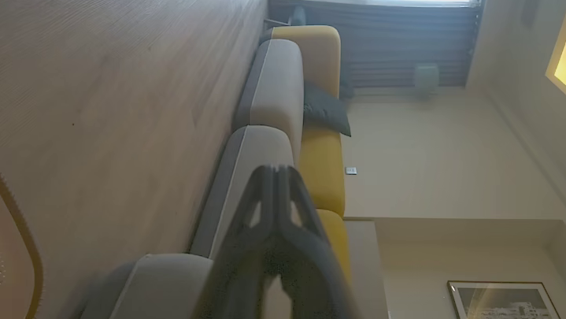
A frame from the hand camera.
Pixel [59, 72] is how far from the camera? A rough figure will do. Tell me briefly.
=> The camera is separated from pixel [59, 72] by 73 cm.
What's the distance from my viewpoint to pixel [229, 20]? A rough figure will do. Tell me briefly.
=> In this image, the depth of pixel [229, 20] is roughly 208 cm.
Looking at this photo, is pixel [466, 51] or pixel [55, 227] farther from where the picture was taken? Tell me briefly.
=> When pixel [466, 51] and pixel [55, 227] are compared by camera distance, the farther is pixel [466, 51].
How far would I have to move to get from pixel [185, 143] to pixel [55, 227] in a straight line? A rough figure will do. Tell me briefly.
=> Taking depth into account, pixel [185, 143] and pixel [55, 227] are 72 cm apart.
